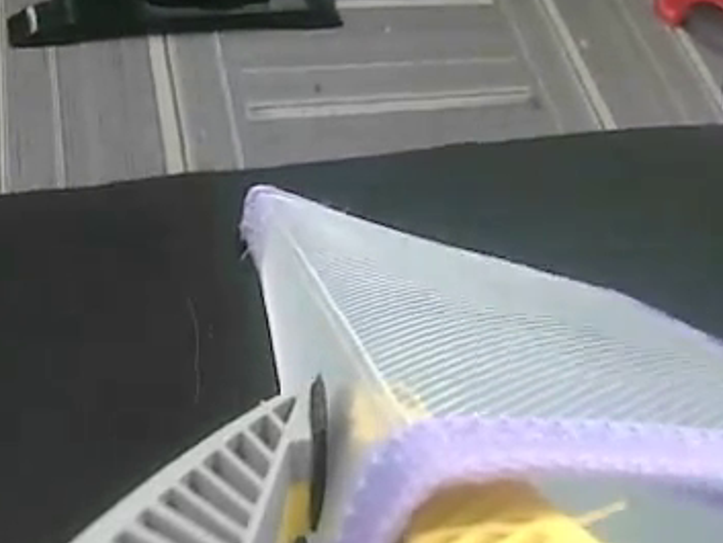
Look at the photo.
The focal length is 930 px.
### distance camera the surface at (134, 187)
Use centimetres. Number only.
37.3

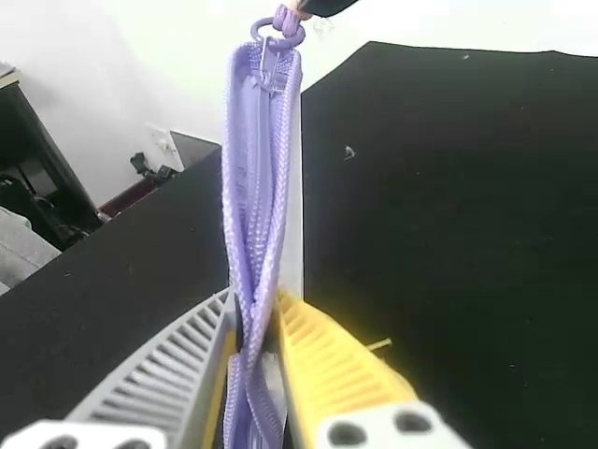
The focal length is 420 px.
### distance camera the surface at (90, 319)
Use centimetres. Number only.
38.9

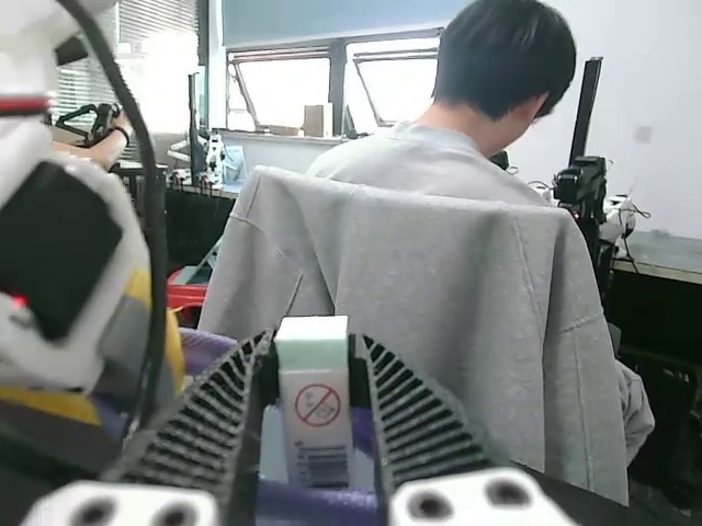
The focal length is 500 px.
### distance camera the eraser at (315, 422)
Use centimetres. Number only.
12.3

